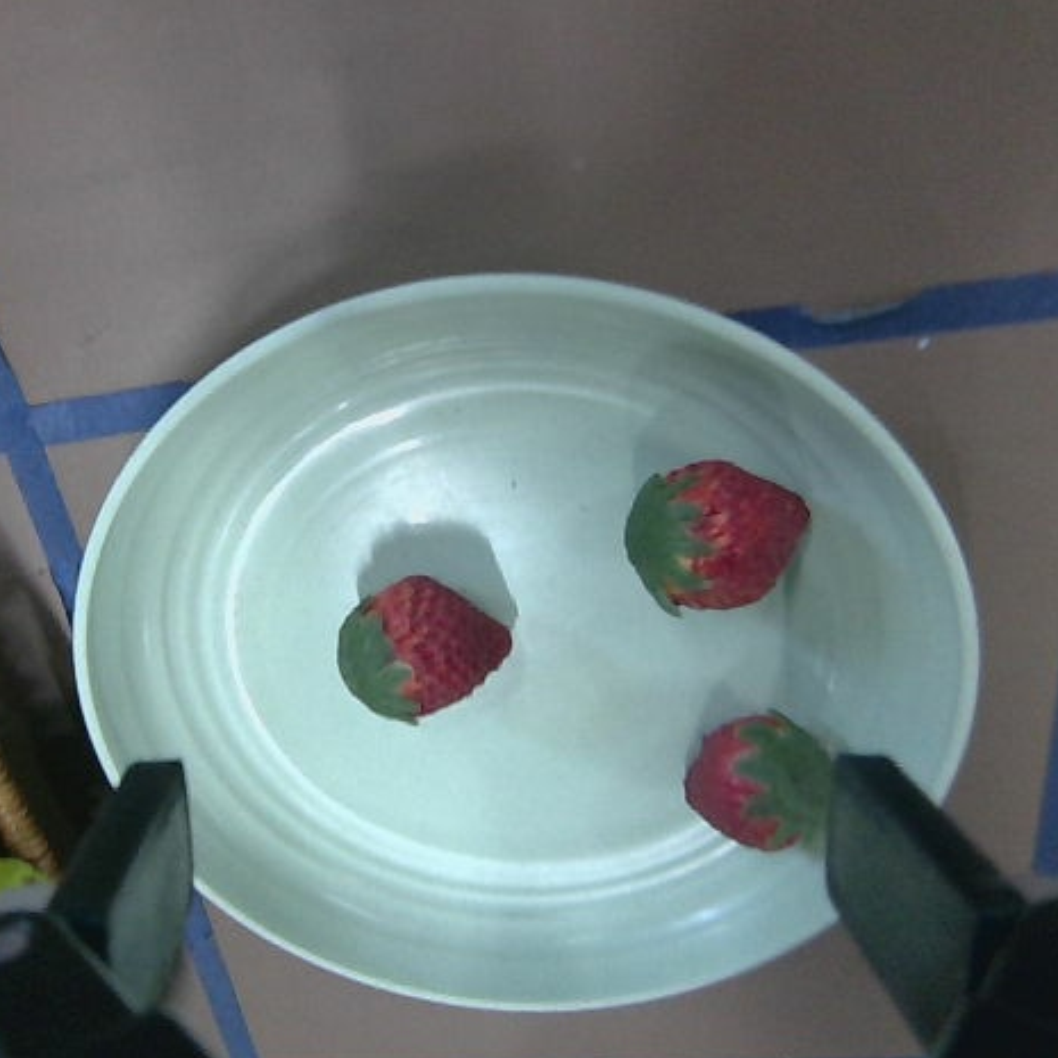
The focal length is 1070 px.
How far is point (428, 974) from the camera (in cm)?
28.4
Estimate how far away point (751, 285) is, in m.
0.211
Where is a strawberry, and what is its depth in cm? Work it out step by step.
Pixel: (419, 645)
Endpoints: (362, 701), (465, 598)
Apparent size = √((465 - 362)² + (701 - 598)²) = 146 px
True size ≈ 3.2 cm
Distance = focal length · true size / apparent size = 1070 · 3.2 / 146 = 23.5 cm
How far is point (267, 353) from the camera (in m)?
0.201
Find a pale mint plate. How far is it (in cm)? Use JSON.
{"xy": [506, 852], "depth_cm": 27.9}
